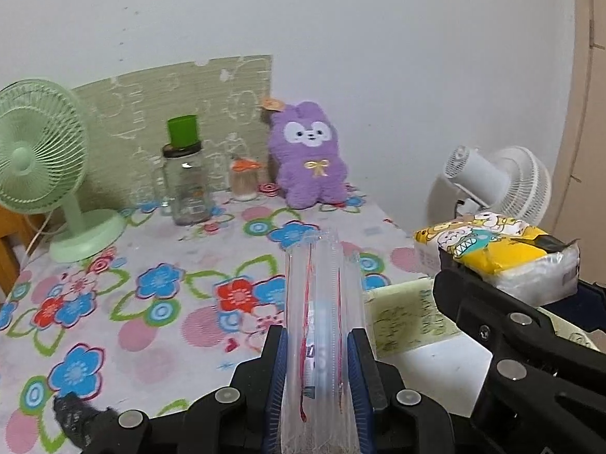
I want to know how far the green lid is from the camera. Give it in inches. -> 18.0 inches
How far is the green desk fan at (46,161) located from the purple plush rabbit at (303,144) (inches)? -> 17.4 inches
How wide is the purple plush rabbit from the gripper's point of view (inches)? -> 4.6 inches
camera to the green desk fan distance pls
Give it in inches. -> 12.7 inches
